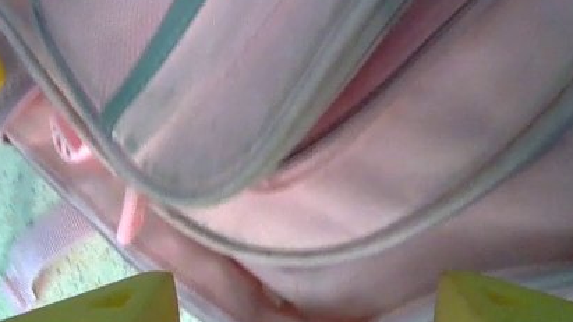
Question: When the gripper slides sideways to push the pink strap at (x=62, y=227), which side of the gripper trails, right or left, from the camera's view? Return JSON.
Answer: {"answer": "right"}

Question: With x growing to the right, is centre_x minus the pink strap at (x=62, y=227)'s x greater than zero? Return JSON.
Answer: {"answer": "yes"}

